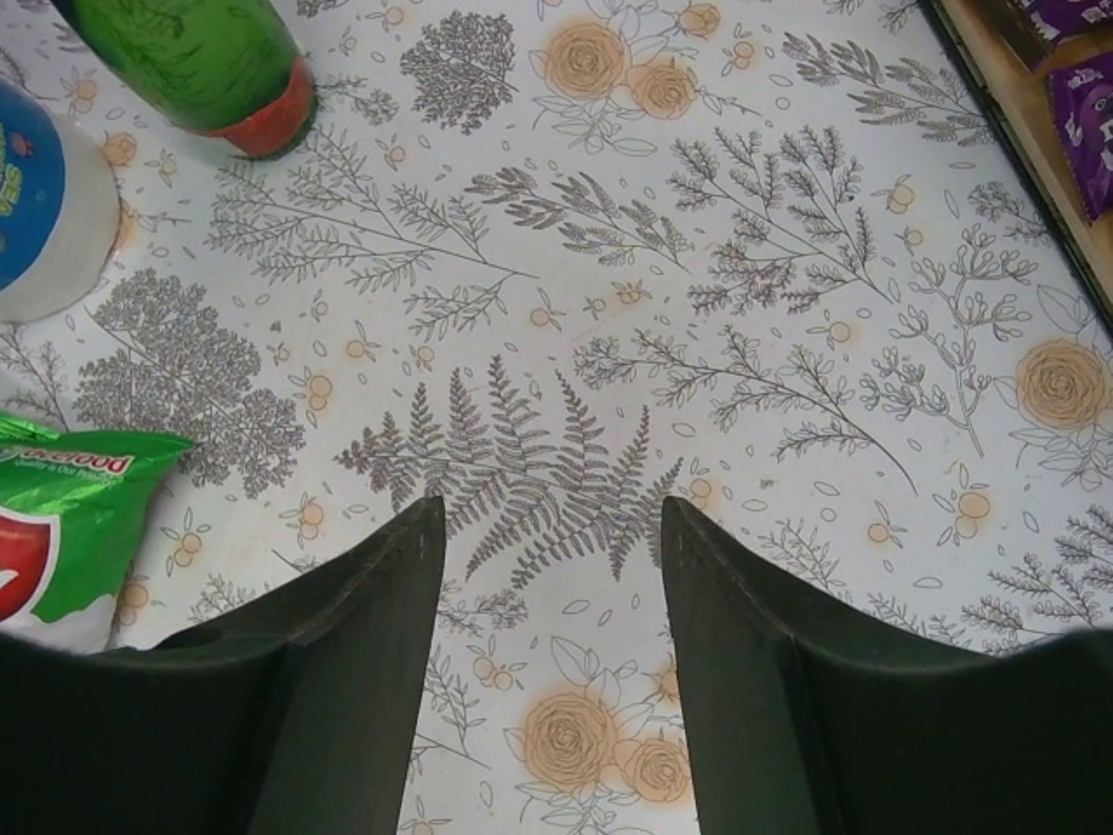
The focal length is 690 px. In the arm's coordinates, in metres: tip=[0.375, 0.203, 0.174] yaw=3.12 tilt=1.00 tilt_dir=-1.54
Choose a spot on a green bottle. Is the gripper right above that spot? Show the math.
Green bottle: pixel (218, 65)
Spot straight below the gripper: (587, 511)
Gap right in the image ≈ -0.140 m
Gap up in the image ≈ 0.173 m
Image right, in the arm's axes = (cos(yaw), sin(yaw)) = (cos(3.12), sin(3.12)) = (-1.000, 0.022)
Image up, in the arm's axes = (-sin(yaw), cos(yaw)) = (-0.022, -1.000)
Move = gap right × image right + gap up × image up = -0.140 × (-1.000, 0.022) + 0.173 × (-0.022, -1.000) = (0.136, -0.176) m
Target = tip + move = (0.375, 0.203) + (0.136, -0.176) = (0.511, 0.027) m
Distance to move = √(0.136² + (-0.176)²) = 0.222 m
Lined up (within 0.02 m)? 0.222 ≥ 0.02, so no
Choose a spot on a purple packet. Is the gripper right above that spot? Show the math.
Purple packet: pixel (1080, 87)
Spot straight below the gripper: (587, 511)
Gap right in the image ≈ 0.196 m
Gap up in the image ≈ 0.163 m
Image right, in the arm's axes = (cos(yaw), sin(yaw)) = (cos(3.12), sin(3.12)) = (-1.000, 0.022)
Image up, in the arm's axes = (-sin(yaw), cos(yaw)) = (-0.022, -1.000)
Move = gap right × image right + gap up × image up = 0.196 × (-1.000, 0.022) + 0.163 × (-0.022, -1.000) = (-0.200, -0.159) m
Target = tip + move = (0.375, 0.203) + (-0.200, -0.159) = (0.175, 0.044) m
Distance to move = √((-0.200)² + (-0.159)²) = 0.256 m
Lined up (within 0.02 m)? 0.256 ≥ 0.02, so no
